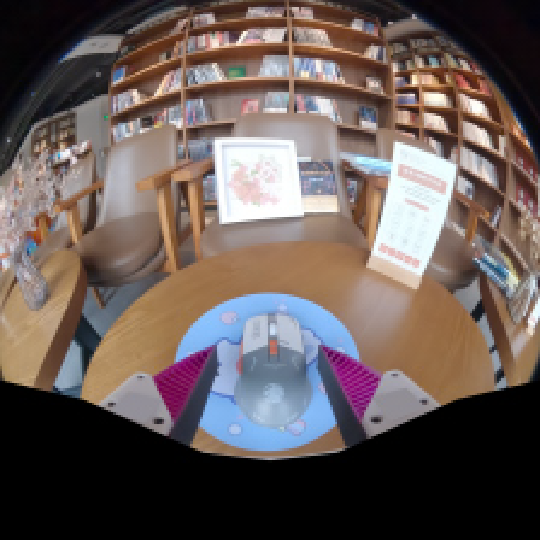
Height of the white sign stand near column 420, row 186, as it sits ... 8.2 inches
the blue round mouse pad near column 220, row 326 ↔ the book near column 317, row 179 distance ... 26.7 inches
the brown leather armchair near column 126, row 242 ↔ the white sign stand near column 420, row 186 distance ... 32.3 inches
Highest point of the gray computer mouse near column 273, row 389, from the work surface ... 1.8 inches
